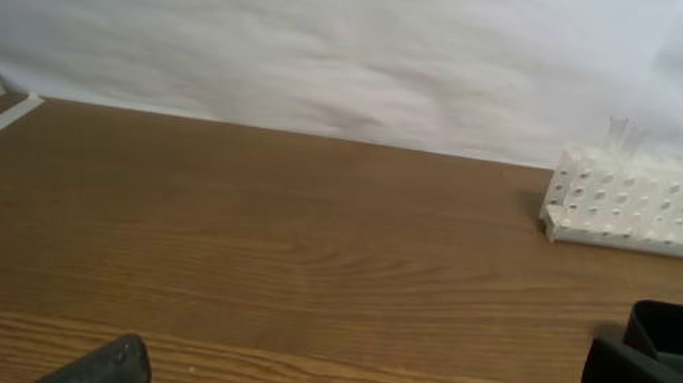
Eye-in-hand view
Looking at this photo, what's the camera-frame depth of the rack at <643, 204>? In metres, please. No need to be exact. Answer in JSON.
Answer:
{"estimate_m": 0.42}
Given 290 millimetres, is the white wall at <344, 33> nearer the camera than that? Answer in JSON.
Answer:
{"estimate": false}
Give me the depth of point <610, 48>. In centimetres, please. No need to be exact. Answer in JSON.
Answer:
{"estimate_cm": 54}
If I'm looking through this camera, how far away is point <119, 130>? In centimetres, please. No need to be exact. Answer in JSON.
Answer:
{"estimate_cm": 60}
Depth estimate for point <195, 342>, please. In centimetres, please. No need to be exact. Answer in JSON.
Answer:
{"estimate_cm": 31}
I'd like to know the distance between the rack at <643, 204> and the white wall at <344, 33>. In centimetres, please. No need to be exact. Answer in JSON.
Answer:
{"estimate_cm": 39}
